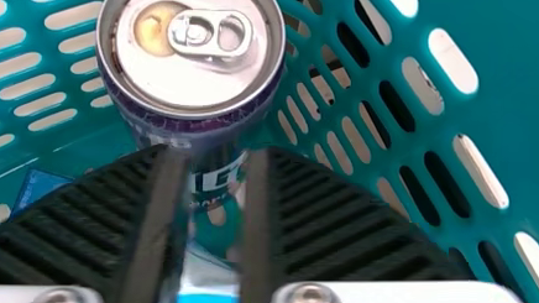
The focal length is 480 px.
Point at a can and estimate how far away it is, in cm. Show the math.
Position in the image: (192, 40)
Opposite edges: (129, 124), (279, 14)
Size in pixels = √((279 - 129)² + (124 - 14)²) = 186 px
True size ≈ 5.6 cm
Depth = focal length × true size / size in pixels = 480 × 5.6 / 186 = 14.5 cm
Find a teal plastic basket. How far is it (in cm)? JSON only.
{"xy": [513, 153], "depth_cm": 13.2}
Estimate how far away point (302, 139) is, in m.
0.259
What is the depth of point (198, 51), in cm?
13.8
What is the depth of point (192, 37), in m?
0.141
